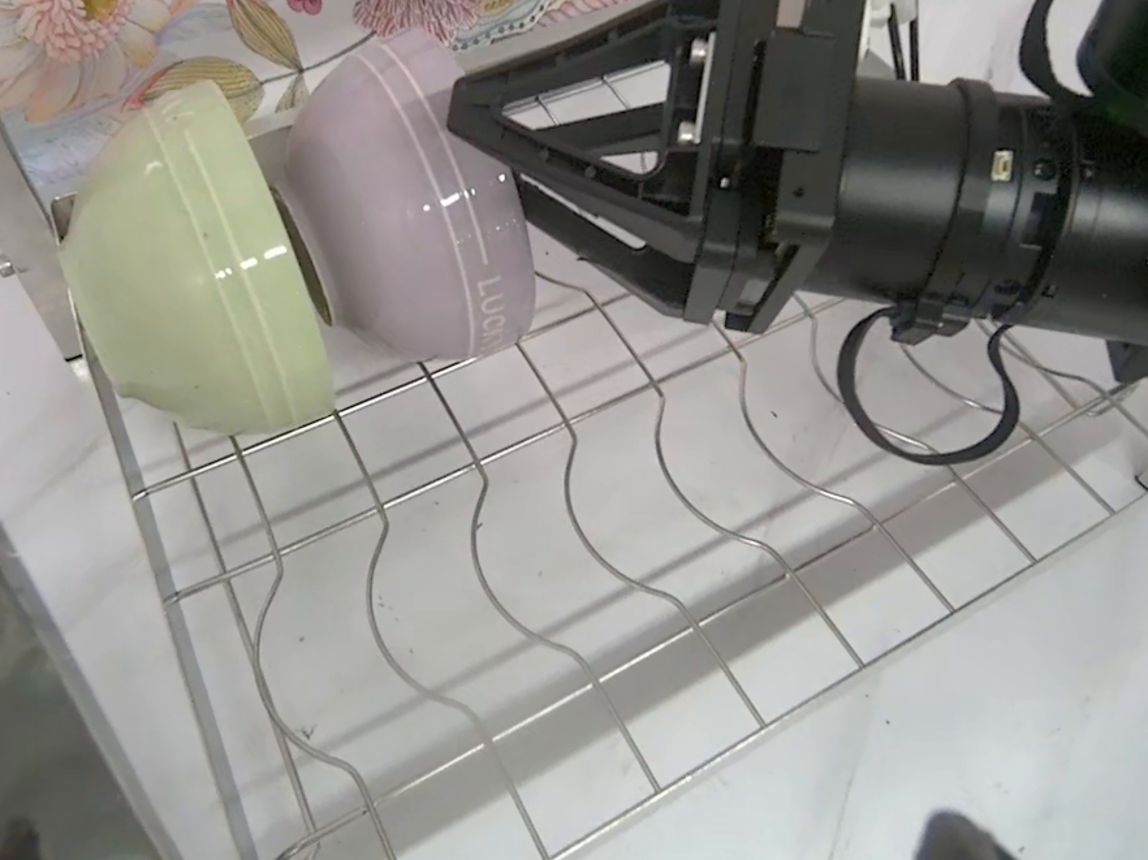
Which border of the frame, right or left, lies nearest the green bowl at (180,264)?
left

A puck slides from the green bowl at (180,264) horizontally toward the left border of the image. Will it go over the image's central vertical line?
no

